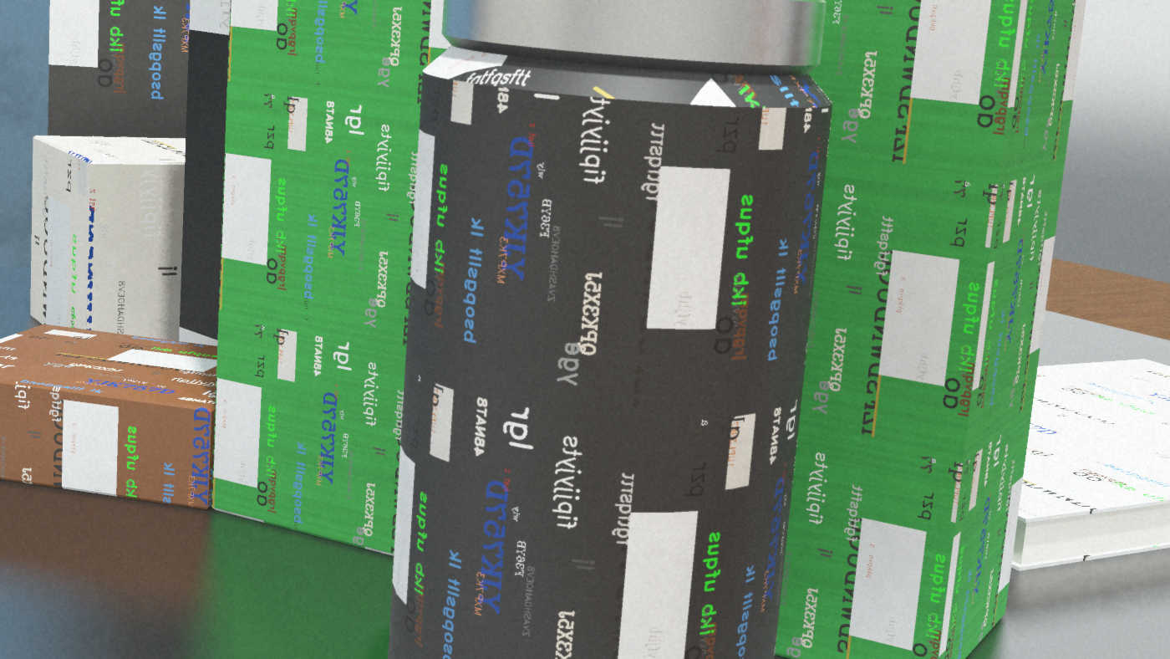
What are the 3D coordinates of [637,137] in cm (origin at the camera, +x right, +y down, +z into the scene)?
(0.9, -3.2, 29.0)

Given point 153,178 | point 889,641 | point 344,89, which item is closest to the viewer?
point 889,641

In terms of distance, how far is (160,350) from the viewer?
51.3cm

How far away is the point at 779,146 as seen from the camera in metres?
0.300

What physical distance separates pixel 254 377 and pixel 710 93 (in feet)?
0.637

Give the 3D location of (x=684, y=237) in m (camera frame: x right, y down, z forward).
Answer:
(0.017, -0.015, 0.295)

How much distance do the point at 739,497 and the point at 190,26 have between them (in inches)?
12.07

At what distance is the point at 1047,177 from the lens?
1.286 ft

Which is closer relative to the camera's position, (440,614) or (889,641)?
(440,614)

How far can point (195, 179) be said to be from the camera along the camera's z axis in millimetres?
554

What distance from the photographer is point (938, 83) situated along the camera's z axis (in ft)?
1.166

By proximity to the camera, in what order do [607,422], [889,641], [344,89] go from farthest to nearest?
1. [344,89]
2. [889,641]
3. [607,422]

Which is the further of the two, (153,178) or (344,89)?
(153,178)

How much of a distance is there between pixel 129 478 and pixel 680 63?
234mm

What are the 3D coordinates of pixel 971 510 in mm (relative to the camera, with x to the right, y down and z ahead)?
(83, 39, 378)

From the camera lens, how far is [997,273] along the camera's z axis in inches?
14.35

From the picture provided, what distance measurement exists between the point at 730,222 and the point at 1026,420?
14.6 centimetres

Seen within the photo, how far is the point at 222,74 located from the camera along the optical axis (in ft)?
1.766

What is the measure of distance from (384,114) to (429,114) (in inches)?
4.25

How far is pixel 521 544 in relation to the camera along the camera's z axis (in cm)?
30.6

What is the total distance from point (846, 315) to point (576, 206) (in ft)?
0.324

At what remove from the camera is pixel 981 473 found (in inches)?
15.00
